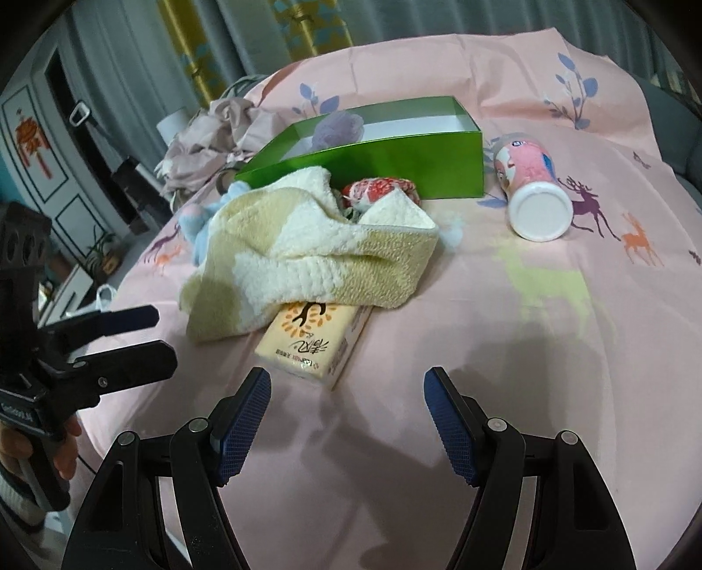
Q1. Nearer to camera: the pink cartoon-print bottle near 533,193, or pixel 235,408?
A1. The closer one is pixel 235,408.

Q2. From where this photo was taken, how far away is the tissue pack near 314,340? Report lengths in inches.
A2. 5.8 inches from the camera.

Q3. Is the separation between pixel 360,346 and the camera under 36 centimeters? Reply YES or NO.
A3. YES

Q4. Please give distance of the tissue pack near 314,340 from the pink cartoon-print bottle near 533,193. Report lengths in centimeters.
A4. Estimated: 18.1 centimeters.

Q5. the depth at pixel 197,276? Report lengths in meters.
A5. Its depth is about 0.216 meters.

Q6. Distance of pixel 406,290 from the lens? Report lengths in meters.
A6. Maybe 0.169 meters.

